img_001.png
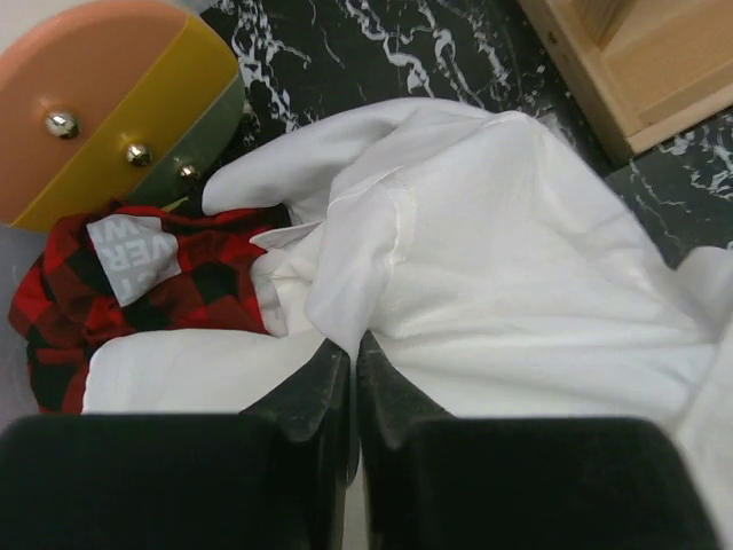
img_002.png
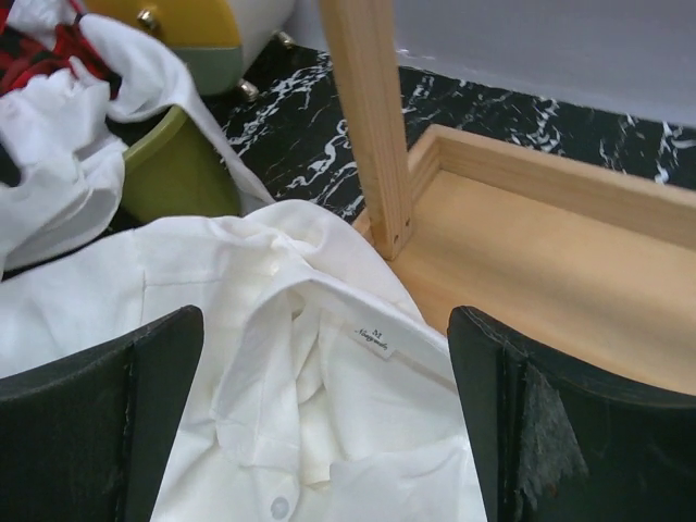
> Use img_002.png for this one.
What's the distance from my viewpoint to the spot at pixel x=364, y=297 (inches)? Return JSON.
{"estimate_in": 10.1}
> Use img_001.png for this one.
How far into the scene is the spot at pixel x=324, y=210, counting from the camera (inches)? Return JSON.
{"estimate_in": 13.1}
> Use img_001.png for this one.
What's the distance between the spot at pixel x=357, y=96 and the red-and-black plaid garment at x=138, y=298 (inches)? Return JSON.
{"estimate_in": 11.8}
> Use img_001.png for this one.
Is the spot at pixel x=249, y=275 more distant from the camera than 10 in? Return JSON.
{"estimate": true}
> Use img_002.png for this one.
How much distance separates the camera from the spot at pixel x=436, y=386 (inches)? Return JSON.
{"estimate_in": 10.9}
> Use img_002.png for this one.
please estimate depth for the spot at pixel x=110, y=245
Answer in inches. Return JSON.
{"estimate_in": 9.3}
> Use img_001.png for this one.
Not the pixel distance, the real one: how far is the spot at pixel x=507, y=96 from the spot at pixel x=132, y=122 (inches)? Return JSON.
{"estimate_in": 13.5}
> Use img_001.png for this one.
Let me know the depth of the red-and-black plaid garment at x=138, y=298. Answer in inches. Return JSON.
{"estimate_in": 12.7}
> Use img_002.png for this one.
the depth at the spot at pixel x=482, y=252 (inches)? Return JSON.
{"estimate_in": 15.5}
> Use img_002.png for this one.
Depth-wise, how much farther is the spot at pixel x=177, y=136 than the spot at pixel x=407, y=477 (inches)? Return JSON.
{"estimate_in": 3.6}
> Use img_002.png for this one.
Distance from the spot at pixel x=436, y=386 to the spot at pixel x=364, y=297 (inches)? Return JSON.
{"estimate_in": 3.1}
